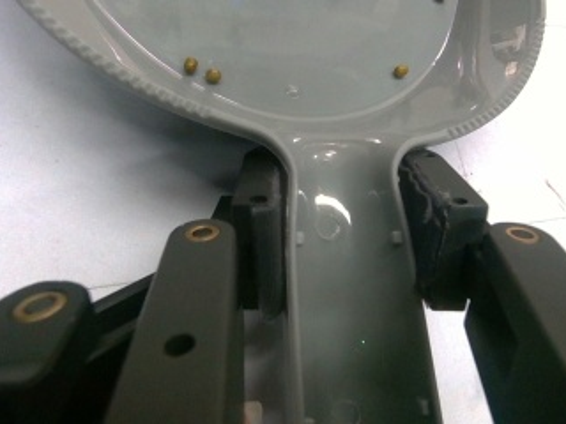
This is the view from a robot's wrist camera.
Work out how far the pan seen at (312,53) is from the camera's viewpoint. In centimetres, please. approx. 12.5 centimeters
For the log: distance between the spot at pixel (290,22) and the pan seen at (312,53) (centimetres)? approx. 1.2 centimeters
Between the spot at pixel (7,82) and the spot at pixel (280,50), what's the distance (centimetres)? approx. 7.5 centimeters
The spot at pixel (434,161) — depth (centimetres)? approx. 9.0 centimeters
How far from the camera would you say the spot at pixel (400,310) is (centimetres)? approx. 7.9 centimeters
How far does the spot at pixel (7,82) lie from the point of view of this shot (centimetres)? approx. 10.7 centimeters
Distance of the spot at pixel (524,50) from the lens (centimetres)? approx. 10.8 centimeters
